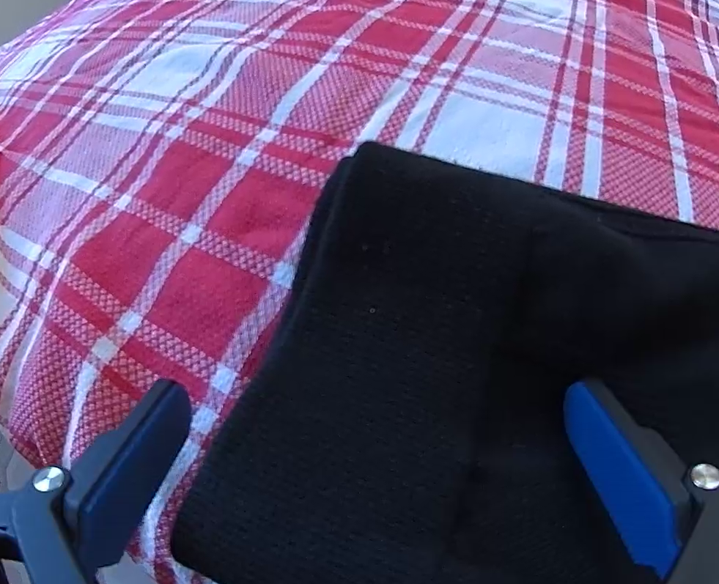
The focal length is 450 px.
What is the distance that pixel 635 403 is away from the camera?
0.09 m

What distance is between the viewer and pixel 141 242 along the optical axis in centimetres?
14.4

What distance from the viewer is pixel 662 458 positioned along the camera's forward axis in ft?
0.22

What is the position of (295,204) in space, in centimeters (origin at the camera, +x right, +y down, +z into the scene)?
(-2.2, -2.9, 14.6)

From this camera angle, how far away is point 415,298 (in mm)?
101

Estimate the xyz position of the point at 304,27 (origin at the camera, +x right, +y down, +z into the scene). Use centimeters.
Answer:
(-3.0, -13.9, 20.7)

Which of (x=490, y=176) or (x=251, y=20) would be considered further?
(x=251, y=20)

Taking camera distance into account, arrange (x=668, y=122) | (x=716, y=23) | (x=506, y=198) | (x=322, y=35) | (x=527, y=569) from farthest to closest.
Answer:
(x=716, y=23) > (x=322, y=35) > (x=668, y=122) > (x=506, y=198) > (x=527, y=569)

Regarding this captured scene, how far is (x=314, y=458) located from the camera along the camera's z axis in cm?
8.7

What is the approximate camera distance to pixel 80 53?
0.23 meters

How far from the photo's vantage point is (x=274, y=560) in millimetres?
76

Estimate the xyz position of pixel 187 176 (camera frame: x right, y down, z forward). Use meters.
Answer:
(-0.065, -0.043, 0.158)

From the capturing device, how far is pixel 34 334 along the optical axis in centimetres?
12.9

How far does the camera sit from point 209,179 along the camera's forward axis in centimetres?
15.6

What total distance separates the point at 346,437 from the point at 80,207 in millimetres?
144

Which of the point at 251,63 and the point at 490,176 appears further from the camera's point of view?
the point at 251,63

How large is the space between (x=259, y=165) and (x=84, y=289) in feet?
0.26

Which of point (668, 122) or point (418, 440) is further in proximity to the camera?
point (668, 122)

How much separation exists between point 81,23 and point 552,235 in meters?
0.36

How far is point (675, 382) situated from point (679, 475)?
0.04 meters

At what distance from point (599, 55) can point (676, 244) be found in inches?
5.72

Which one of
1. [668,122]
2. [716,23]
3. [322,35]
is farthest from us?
[716,23]

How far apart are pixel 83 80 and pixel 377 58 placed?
173 millimetres
